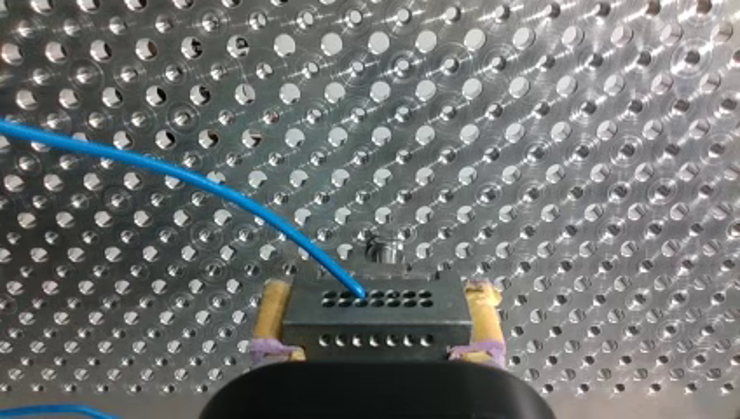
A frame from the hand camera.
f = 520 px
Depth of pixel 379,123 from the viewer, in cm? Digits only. 23.8
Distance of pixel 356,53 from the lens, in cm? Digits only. 22.4
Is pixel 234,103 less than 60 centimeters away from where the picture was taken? yes
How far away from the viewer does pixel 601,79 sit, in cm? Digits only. 22.8
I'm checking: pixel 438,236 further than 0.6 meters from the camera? no
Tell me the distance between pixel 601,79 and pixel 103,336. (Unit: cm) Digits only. 28.5
